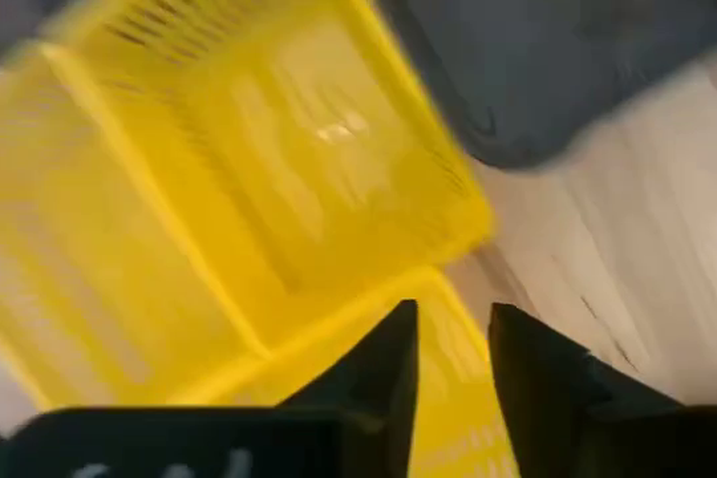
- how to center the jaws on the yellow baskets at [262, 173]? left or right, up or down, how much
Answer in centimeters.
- left: 9.0 cm and up: 1.2 cm
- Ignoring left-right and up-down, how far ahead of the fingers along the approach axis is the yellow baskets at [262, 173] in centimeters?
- 11.9 cm
